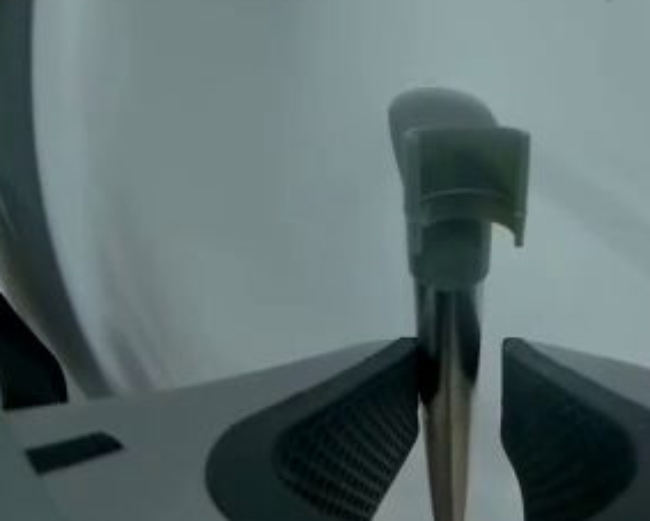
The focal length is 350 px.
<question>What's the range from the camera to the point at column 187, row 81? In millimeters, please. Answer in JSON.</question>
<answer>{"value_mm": 211}</answer>
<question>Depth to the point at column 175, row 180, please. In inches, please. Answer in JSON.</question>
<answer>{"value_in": 9.9}</answer>
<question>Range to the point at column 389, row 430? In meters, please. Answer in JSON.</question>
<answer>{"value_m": 0.097}</answer>
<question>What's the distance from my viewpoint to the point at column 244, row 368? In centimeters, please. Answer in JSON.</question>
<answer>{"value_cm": 31.2}</answer>
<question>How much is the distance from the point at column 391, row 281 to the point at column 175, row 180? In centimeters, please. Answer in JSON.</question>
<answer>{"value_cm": 16.7}</answer>
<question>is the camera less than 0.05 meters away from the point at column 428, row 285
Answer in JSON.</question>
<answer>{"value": false}</answer>
